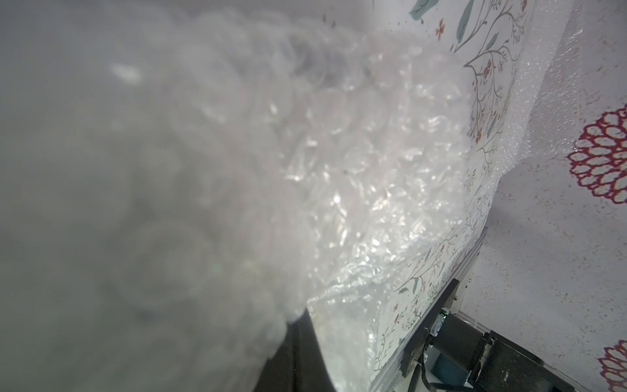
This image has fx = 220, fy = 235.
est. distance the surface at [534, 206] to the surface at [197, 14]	659 millimetres
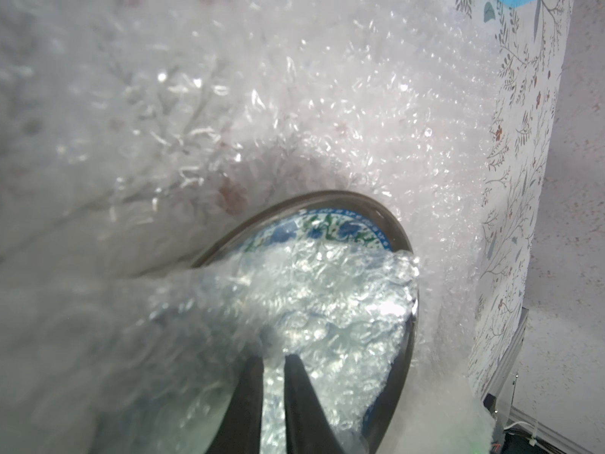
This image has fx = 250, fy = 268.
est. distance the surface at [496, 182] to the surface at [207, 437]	320 millimetres
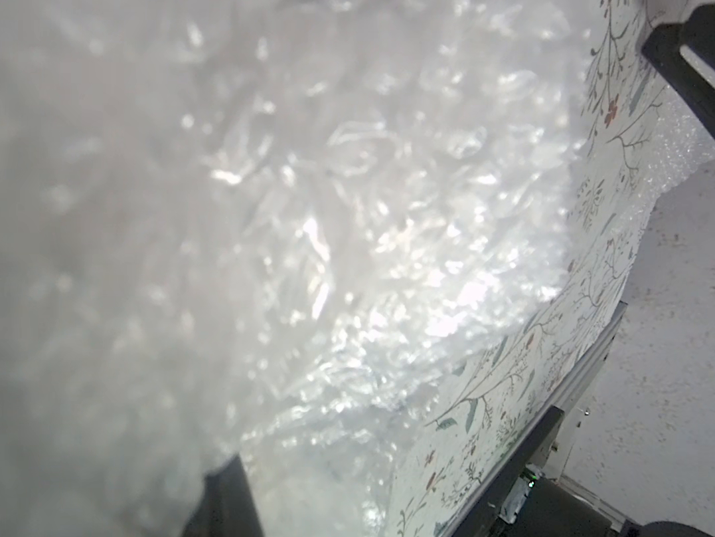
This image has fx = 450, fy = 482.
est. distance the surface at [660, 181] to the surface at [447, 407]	325 millimetres
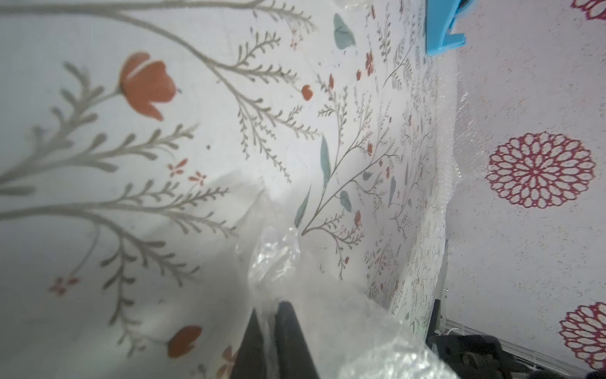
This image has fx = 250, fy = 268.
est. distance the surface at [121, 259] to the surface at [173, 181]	22 millimetres
